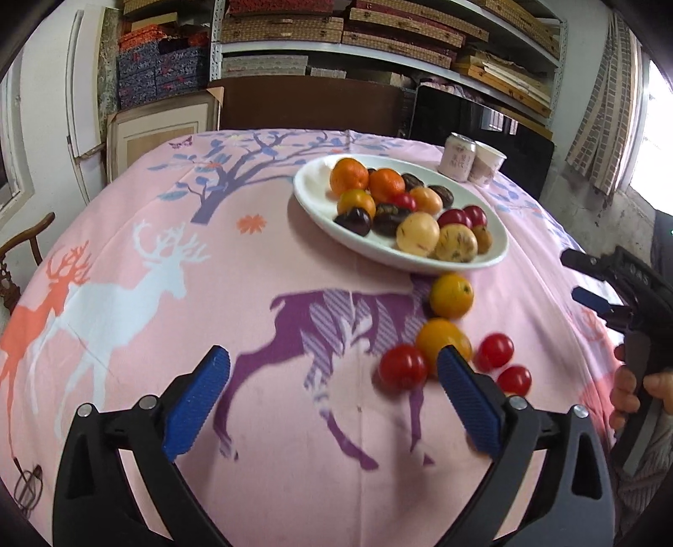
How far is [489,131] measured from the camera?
951mm

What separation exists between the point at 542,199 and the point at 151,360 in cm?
185.7

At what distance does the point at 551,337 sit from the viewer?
184 mm

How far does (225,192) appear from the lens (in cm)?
29.5

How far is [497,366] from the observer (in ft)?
0.495

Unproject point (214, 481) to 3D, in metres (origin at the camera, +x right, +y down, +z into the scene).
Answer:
(-0.061, 0.105, 0.092)

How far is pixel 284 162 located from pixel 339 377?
34.1 cm

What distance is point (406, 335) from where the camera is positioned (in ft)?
0.585

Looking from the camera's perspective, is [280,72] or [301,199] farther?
[280,72]

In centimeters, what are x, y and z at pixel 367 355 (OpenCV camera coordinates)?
(2.3, 5.1, 16.4)

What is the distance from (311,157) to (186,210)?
0.233 meters

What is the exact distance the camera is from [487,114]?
0.896m

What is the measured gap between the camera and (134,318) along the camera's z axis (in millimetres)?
149

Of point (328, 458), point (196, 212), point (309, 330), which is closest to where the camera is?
point (328, 458)

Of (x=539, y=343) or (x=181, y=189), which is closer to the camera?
(x=539, y=343)

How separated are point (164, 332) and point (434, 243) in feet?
0.723

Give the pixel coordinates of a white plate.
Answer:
(320, 211)

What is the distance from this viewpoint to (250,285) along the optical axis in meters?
0.194

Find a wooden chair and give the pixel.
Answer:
(27,234)
